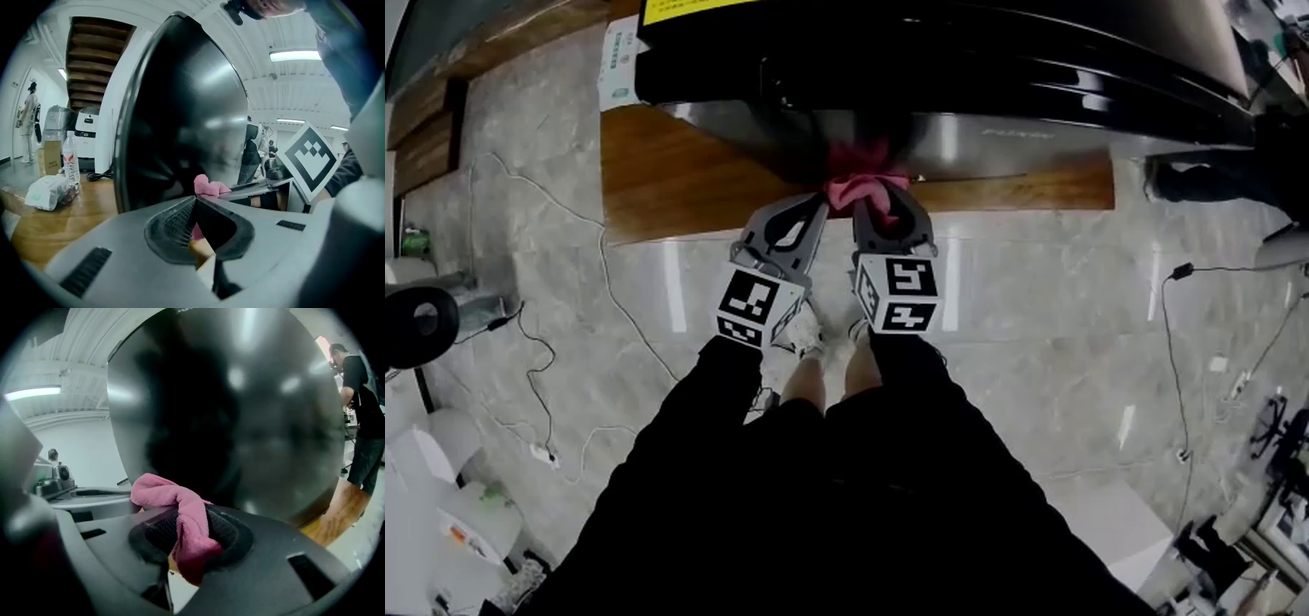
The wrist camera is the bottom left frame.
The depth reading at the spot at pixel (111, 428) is 2.47 meters.
